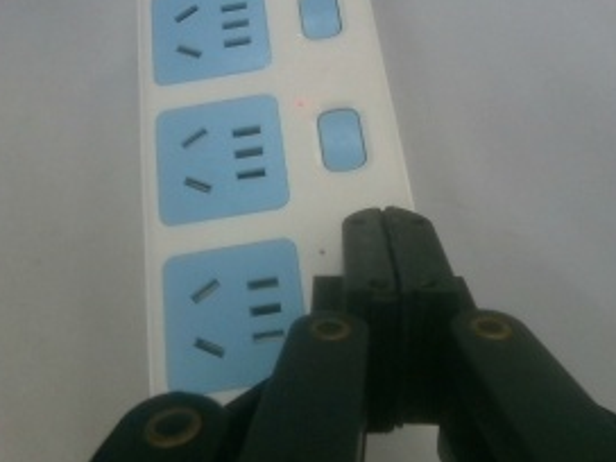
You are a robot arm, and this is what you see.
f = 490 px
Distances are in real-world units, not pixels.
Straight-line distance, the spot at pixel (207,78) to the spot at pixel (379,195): 6 centimetres.
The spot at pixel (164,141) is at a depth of 14 centimetres.
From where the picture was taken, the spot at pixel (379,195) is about 13 centimetres away.
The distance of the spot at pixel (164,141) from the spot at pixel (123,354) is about 7 centimetres.
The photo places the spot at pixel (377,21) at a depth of 17 centimetres.
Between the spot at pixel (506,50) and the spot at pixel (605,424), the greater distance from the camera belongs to the spot at pixel (506,50).
